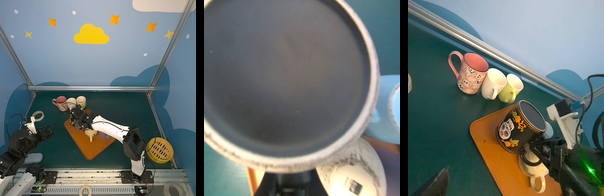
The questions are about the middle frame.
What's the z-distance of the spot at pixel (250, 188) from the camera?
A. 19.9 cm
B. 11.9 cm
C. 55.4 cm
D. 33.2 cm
A.
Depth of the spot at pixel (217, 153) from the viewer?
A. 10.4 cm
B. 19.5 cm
B.
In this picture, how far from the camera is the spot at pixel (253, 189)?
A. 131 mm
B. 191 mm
B.
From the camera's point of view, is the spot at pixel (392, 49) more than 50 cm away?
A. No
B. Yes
A.
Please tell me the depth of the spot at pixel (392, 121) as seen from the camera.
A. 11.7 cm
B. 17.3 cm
A.
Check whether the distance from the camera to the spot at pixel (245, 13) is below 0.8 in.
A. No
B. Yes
A.
